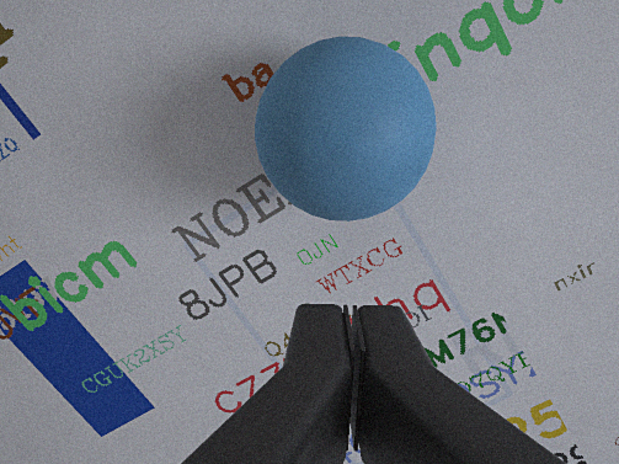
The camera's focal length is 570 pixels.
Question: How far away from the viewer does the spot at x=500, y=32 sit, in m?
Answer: roughly 0.236m

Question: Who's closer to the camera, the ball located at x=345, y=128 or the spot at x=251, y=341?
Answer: the ball located at x=345, y=128

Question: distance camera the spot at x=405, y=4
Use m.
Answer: roughly 0.232m

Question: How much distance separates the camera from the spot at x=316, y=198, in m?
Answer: roughly 0.198m

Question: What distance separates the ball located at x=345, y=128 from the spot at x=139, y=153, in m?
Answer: roughly 0.111m

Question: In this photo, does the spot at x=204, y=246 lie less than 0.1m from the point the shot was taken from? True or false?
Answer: false

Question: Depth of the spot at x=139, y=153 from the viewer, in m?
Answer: roughly 0.252m

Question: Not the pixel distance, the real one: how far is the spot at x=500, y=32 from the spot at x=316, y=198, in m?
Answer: roughly 0.108m

